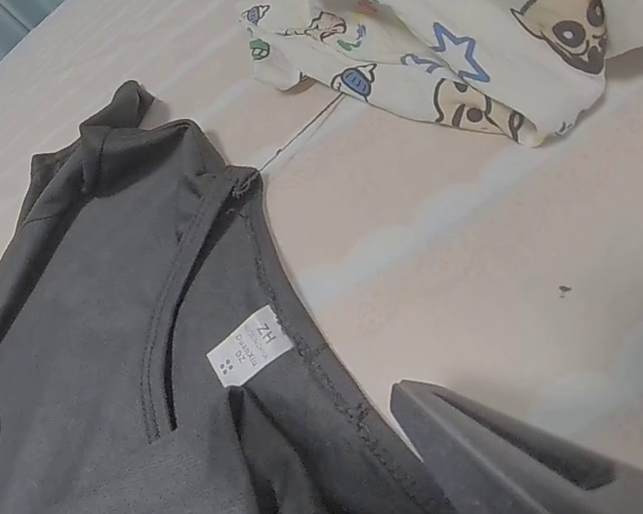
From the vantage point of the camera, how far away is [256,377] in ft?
0.516

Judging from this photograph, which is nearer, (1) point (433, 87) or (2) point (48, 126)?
(1) point (433, 87)

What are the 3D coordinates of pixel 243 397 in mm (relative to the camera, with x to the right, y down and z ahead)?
(-26, 51, 153)

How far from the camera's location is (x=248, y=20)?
0.844 ft

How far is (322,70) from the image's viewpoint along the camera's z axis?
20.7 cm

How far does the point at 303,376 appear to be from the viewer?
0.497 ft

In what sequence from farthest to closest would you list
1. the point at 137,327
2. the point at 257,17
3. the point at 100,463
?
the point at 257,17
the point at 137,327
the point at 100,463

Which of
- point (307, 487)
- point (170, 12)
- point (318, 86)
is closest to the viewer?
point (307, 487)

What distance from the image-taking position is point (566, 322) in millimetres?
129

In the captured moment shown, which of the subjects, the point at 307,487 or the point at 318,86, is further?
the point at 318,86

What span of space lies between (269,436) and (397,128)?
133mm

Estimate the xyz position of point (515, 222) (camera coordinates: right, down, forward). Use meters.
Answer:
(0.067, -0.010, 0.150)

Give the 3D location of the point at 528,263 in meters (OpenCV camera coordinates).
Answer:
(0.067, 0.004, 0.142)

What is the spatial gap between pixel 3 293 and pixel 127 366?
5.54 inches

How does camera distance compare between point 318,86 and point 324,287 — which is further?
point 318,86

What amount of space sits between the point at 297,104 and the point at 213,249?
9.2 centimetres

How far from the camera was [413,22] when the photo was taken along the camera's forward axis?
15.7 cm

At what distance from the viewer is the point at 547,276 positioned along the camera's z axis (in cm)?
13.7

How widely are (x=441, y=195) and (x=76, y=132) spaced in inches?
13.55

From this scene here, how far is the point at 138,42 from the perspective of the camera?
0.394m

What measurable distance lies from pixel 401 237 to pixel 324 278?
0.107 ft

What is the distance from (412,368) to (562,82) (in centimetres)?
10.9

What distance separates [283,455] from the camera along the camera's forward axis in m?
0.137
